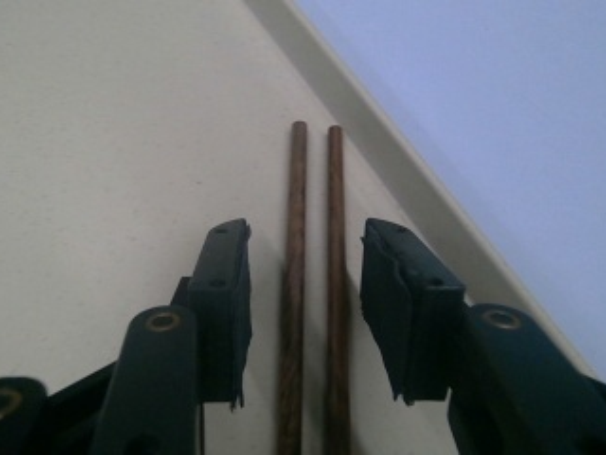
The actual distance between the spot at pixel (99, 61) and the chopsticks at pixel (296, 285) is close to ten centimetres.
From the viewpoint of this photo, the chopsticks at pixel (296, 285) are eleven centimetres away.
Judging by eye, the spot at pixel (120, 397) is five centimetres from the camera.
The distance from the camera to the spot at pixel (44, 137) is twelve centimetres.
Relative to the camera, the spot at pixel (464, 158) sits at a depth of fourteen centimetres.
Of the two, the spot at pixel (391, 325) and the spot at pixel (309, 338), the farther is the spot at pixel (309, 338).
As for the spot at pixel (99, 61) and the spot at pixel (105, 291), the farther away is the spot at pixel (99, 61).
